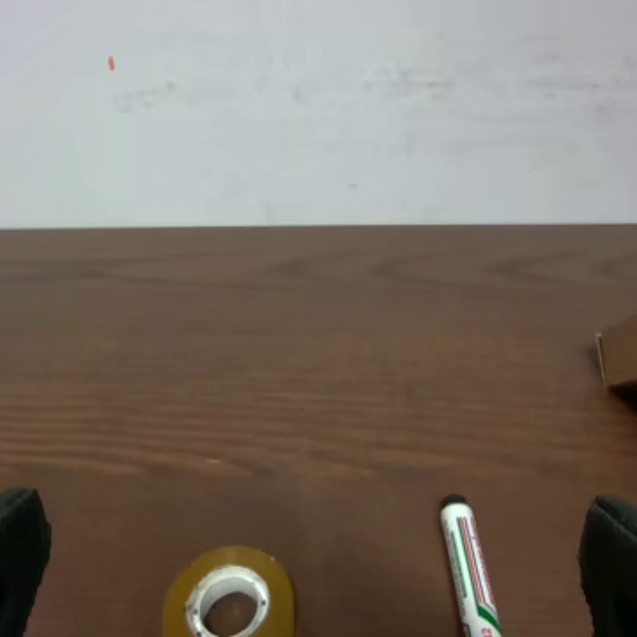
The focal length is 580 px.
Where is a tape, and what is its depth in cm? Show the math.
Position in the image: (236, 568)
Opposite edges: (168, 591), (292, 591)
Span in pixels = 292 − 168 = 124 px
True span ≈ 5.3 cm
Distance = focal length × true span / span in pixels = 580 × 5.3 / 124 = 24.8 cm
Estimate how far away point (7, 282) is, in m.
0.53
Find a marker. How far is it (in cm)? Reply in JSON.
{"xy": [459, 529], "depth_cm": 26.9}
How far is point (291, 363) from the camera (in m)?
0.41
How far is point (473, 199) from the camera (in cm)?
57.5
